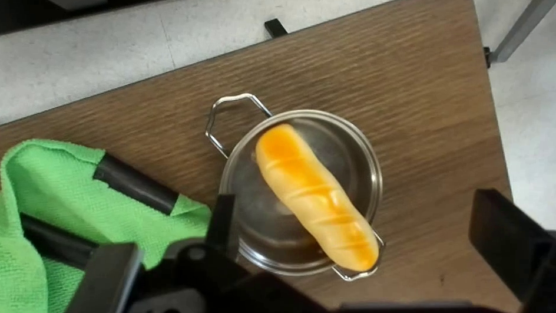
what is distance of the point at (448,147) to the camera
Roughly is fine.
30 cm
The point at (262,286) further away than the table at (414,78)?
no
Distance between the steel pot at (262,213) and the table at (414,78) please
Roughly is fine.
13 cm
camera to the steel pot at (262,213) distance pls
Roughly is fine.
28 cm
